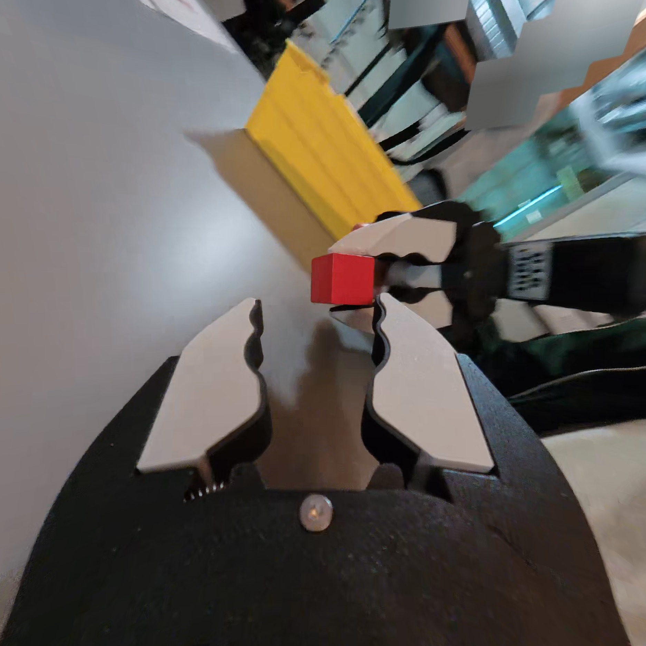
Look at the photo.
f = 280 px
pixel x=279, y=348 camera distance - 8.2 inches
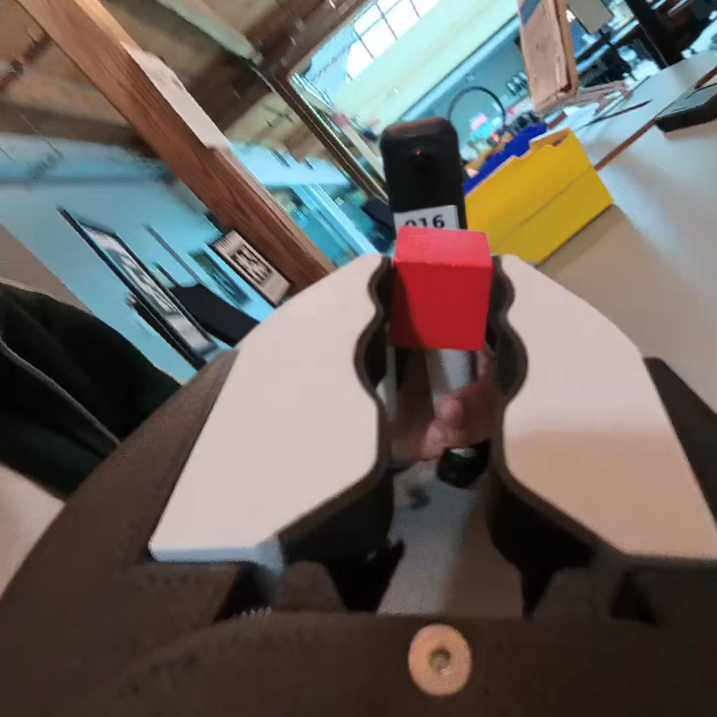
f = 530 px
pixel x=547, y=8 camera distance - 42.7 inches
